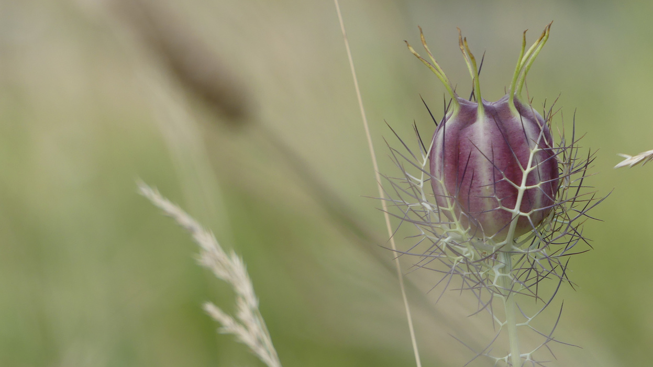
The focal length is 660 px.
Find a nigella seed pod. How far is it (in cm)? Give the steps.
Location: (492, 156)
Edges: (461, 33), (500, 243)
Apparent size = √((500 - 461)² + (243 - 33)²) = 214 px
Physical size ≈ 3.9 cm
Distance from the camera = focal length × physical size / apparent size = 660 × 3.9 / 214 = 12.0 cm
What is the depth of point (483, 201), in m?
0.123
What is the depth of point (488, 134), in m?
0.119
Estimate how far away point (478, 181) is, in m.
0.122
